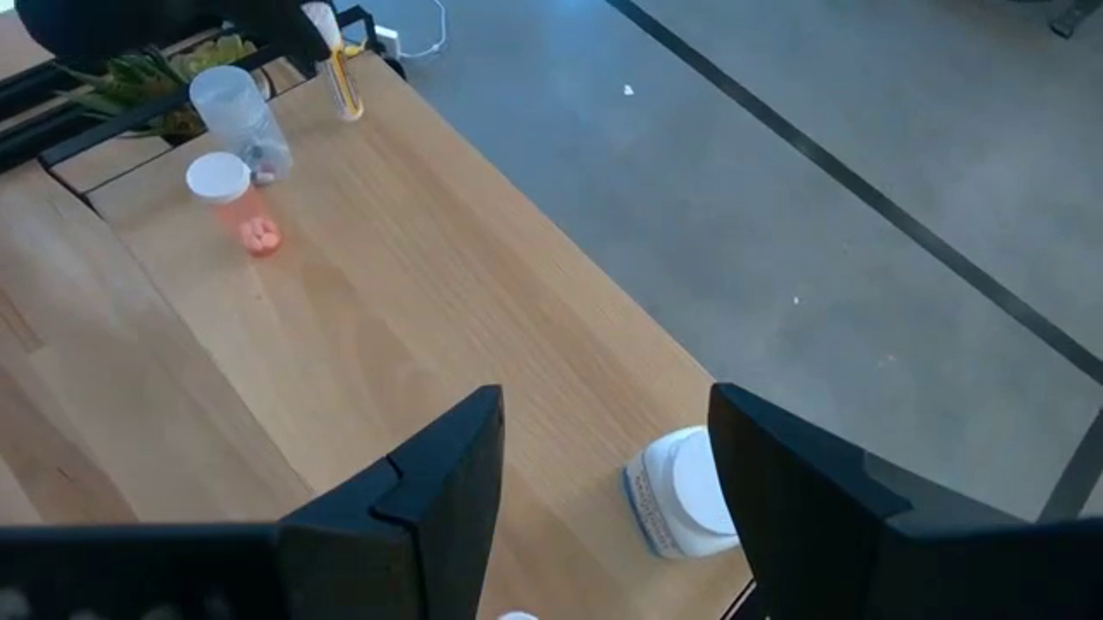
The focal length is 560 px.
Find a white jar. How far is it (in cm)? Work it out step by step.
Location: (673, 483)
Edges: (660, 440), (694, 557)
Size in the image = sqrt((694 - 660)**2 + (557 - 440)**2) = 122 px
Physical size ~ 4.9 cm
Distance from the camera = focal length * physical size / size in the image = 560 * 4.9 / 122 = 22.5 cm
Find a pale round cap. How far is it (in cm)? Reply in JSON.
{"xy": [216, 171], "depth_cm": 26.4}
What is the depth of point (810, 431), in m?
0.082
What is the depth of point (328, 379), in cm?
29.1
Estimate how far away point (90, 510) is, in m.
0.383
